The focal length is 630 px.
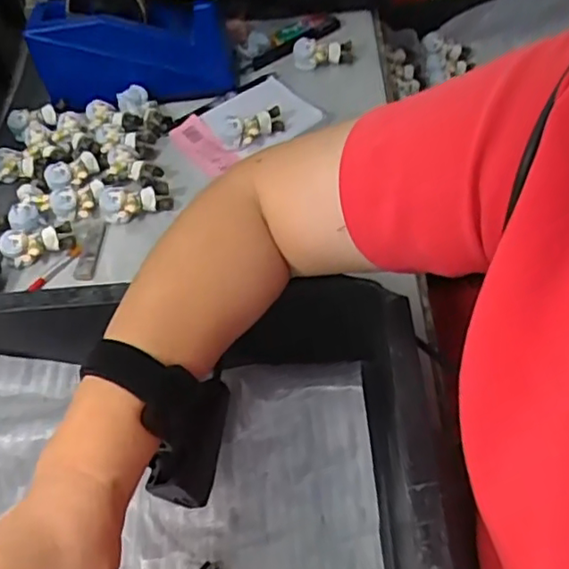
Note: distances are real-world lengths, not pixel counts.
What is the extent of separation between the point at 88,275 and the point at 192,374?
10.00 inches

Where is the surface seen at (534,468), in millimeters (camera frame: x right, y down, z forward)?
(104, 76, 260)

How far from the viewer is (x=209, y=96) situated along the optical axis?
0.638 meters

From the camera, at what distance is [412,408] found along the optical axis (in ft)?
1.115

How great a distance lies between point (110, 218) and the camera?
1.895ft

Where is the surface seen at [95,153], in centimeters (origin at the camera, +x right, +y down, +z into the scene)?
(-18.7, -13.0, 61.8)

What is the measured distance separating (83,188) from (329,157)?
318 mm

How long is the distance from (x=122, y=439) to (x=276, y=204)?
15.3 centimetres

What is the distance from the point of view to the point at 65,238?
0.571m

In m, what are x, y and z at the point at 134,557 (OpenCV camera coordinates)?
(-0.096, 0.176, 0.401)

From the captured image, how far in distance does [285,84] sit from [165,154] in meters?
0.144

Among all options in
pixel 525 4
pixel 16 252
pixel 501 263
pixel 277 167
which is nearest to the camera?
pixel 501 263

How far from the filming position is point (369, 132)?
0.315 meters

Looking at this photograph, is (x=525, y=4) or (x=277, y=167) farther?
(x=525, y=4)

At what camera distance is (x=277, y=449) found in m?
0.400

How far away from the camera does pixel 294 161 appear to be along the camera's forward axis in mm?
364

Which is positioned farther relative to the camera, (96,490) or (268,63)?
(268,63)

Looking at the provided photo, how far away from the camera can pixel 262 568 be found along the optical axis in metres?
0.383

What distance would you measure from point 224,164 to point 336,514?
0.340 m

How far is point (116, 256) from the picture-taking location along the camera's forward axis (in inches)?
22.51

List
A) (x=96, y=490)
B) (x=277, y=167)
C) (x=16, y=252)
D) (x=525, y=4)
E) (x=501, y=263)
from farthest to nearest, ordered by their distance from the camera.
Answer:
(x=525, y=4) > (x=16, y=252) > (x=277, y=167) > (x=96, y=490) > (x=501, y=263)

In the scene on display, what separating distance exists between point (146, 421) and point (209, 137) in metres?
0.356

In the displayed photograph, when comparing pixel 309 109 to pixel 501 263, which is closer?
pixel 501 263
